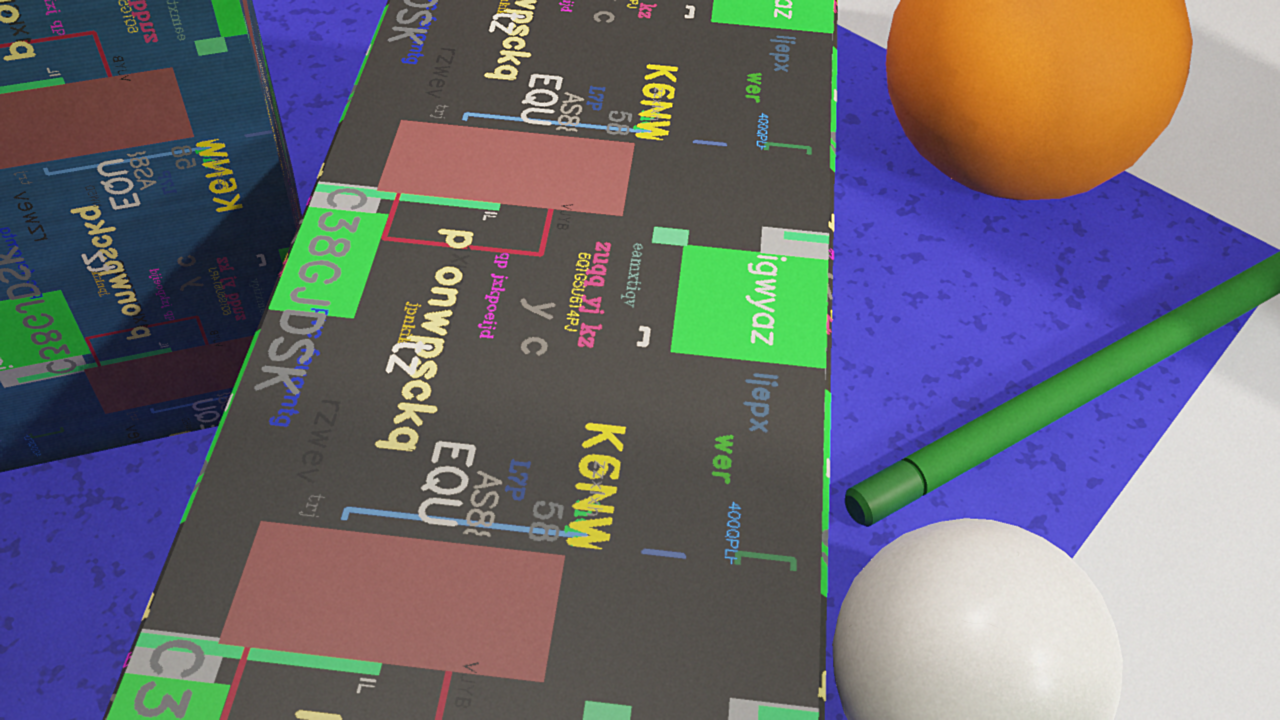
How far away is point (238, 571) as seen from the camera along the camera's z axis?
0.453 feet

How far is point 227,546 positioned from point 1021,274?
19.1 centimetres

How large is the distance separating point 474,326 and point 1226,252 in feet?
0.641

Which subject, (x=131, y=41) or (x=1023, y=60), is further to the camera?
(x=1023, y=60)

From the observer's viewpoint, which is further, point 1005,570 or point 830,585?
point 830,585

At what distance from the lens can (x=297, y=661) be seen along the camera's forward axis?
0.132 metres

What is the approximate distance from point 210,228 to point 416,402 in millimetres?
72

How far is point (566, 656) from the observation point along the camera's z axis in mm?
133

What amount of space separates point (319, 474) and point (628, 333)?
0.042m

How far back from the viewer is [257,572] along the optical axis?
13.8 cm

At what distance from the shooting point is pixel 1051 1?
247 mm

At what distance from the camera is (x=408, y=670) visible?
0.131 meters

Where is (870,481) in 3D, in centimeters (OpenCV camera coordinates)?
(4.2, 2.2, 23.2)

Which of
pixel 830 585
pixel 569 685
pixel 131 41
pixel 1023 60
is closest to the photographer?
pixel 569 685

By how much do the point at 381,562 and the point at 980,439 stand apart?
13.6 cm

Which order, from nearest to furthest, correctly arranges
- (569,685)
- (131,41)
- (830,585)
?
(569,685) < (131,41) < (830,585)

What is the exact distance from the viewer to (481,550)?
141 millimetres

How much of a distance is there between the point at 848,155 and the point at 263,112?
0.151m

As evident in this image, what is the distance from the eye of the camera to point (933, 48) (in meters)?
0.259

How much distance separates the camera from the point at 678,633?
135 mm

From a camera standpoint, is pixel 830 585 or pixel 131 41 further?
pixel 830 585

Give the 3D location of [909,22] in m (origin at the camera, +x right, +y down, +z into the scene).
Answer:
(0.057, -0.071, 0.267)

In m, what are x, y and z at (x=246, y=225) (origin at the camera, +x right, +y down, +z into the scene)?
(-0.064, -0.022, 0.207)
